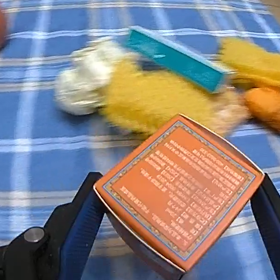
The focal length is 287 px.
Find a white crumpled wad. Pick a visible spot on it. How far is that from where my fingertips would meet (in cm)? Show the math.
Where the fingertips would meet: at (181, 179), depth ≈ 13.1 cm
White crumpled wad: at (85, 83), depth ≈ 20.2 cm
Ahead = object depth - fingertip depth = 20.2 - 13.1 = 7.1 cm
Right of the fingertips ≈ -7.0 cm
Down from the fingertips ≈ -5.0 cm
Distance = √(ahead² + right² + down²) = √(7.1² + (-7.0)² + (-5.0)²) = 11.2 cm
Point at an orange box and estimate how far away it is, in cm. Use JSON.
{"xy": [180, 192], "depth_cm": 9.4}
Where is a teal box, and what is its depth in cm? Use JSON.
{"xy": [176, 59], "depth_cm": 22.1}
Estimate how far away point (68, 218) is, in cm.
7.9
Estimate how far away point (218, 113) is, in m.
0.23
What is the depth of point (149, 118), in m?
0.18
